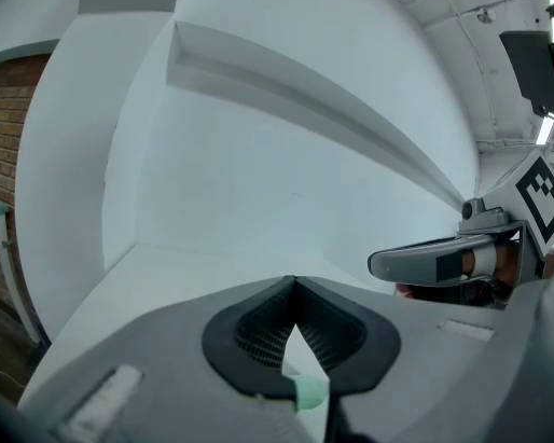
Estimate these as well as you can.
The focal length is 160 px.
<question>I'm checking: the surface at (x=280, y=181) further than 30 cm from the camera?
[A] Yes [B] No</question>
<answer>A</answer>
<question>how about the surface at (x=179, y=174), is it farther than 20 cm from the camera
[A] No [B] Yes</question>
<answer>B</answer>
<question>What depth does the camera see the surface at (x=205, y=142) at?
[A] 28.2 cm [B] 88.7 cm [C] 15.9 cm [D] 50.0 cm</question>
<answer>D</answer>
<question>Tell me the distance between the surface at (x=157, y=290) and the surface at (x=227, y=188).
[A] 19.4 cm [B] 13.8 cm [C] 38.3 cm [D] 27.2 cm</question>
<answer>C</answer>
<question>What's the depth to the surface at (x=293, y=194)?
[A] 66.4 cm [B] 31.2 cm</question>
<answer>A</answer>
